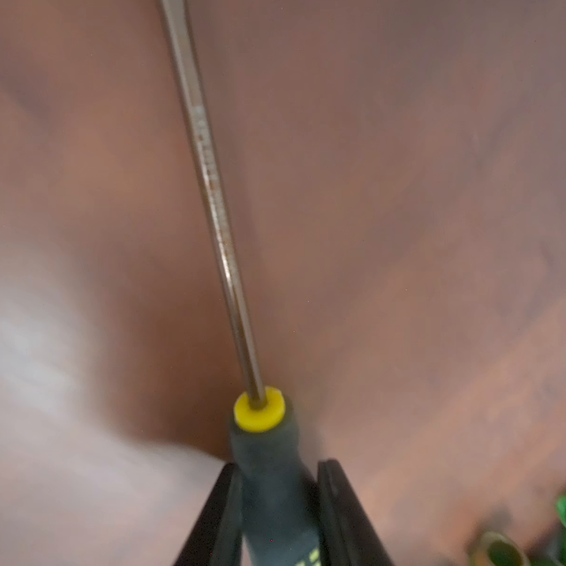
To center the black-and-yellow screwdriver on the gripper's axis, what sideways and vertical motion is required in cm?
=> 0.1 left; 0.3 down
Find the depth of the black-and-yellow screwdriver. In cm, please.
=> 8.4
